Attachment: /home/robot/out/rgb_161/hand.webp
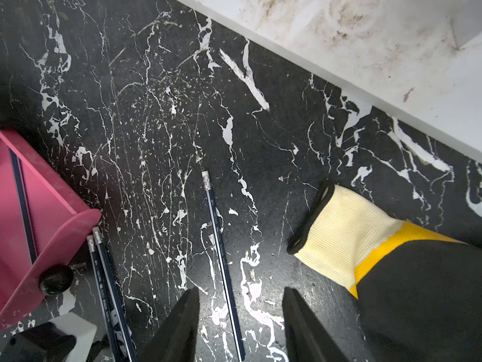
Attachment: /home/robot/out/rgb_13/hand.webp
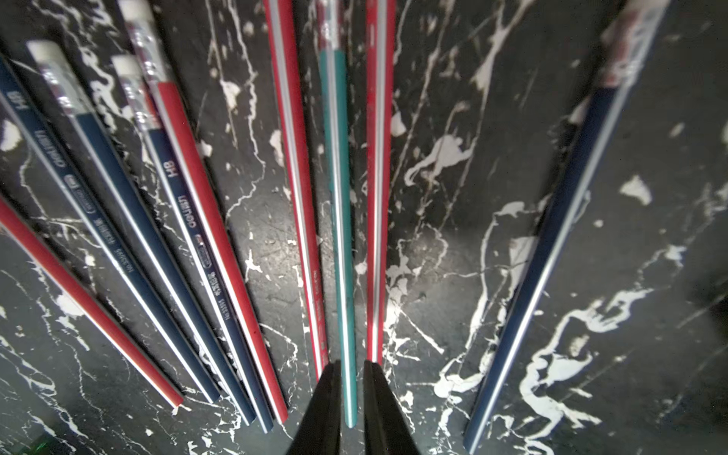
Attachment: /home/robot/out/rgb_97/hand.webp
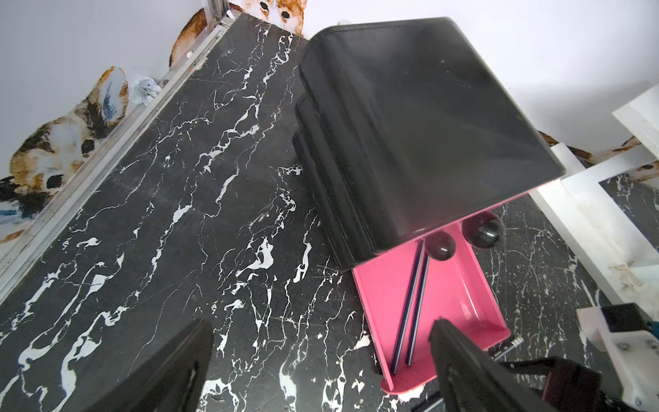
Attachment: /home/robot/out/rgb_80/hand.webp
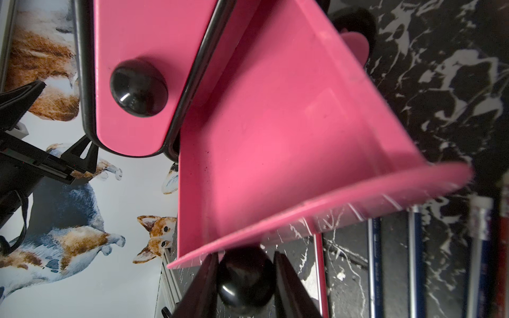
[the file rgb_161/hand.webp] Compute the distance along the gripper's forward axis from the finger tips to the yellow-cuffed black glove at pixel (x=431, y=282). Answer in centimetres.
About 4.6 cm, forward only.

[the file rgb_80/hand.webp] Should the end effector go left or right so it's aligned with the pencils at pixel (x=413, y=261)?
It's right for the pencils at pixel (x=413, y=261).

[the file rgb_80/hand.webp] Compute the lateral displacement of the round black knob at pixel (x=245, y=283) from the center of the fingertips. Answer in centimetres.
Best guess: 0.1 cm to the left.

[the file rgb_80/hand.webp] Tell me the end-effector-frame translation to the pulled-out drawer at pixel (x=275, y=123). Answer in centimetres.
The move is 1.7 cm to the right, 5.7 cm up and 5.2 cm forward.

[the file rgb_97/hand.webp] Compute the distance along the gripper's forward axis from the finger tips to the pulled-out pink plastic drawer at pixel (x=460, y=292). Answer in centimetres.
17.1 cm in the pointing direction.

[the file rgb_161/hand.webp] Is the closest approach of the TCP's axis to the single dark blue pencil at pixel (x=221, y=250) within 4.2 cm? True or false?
false

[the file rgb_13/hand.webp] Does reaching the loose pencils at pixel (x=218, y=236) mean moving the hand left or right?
Should be left.

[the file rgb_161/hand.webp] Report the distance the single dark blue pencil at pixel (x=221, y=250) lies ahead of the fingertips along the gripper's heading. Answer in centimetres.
Roughly 9.9 cm ahead of the tips.

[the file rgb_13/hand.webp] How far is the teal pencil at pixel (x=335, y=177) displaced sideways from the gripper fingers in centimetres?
My estimate is 0.7 cm to the left.

